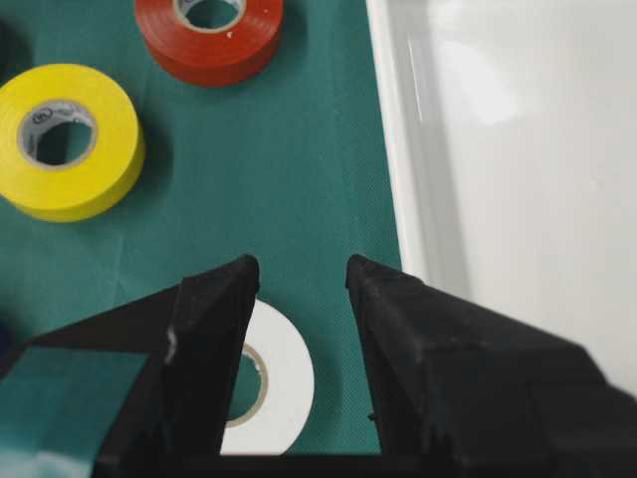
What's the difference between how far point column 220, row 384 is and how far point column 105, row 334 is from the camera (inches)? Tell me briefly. Point column 220, row 384 sits 1.2 inches further back.
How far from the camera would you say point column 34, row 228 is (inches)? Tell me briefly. It's roughly 12.2 inches from the lens.
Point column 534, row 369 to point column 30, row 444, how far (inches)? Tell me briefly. My estimate is 2.5 inches.
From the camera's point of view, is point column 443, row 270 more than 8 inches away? yes
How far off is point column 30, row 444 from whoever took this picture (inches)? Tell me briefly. Roughly 3.0 inches.
